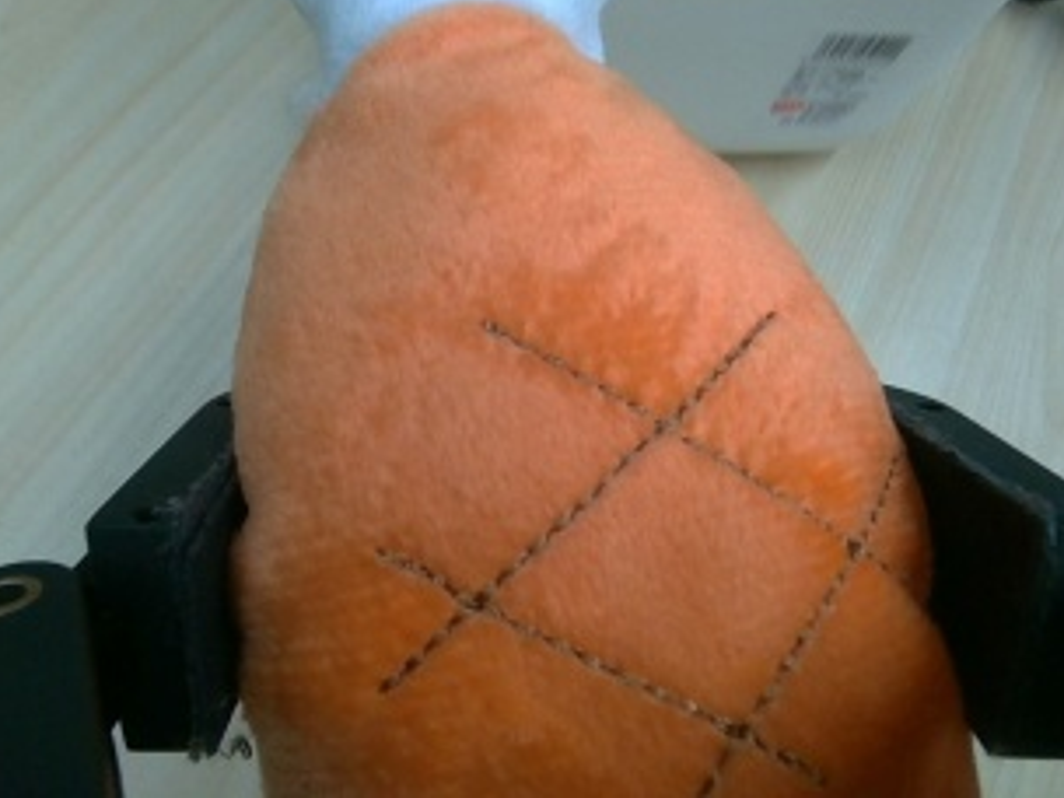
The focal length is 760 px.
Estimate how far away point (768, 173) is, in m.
0.25
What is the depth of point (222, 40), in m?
0.25
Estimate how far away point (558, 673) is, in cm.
6.3
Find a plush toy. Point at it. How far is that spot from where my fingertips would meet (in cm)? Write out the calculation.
Where the fingertips would meet: pixel (565, 428), depth ≈ 11.4 cm
Plush toy: pixel (579, 558), depth ≈ 6.4 cm
Ahead = object depth − fingertip depth = 6.4 − 11.4 = -5.0 cm
Right of the fingertips ≈ -0.3 cm
Down from the fingertips ≈ 0.8 cm
Straight-line distance = √(ahead² + right² + down²) = √((-5.0)² + (-0.3)² + 0.8²) = 5.1 cm
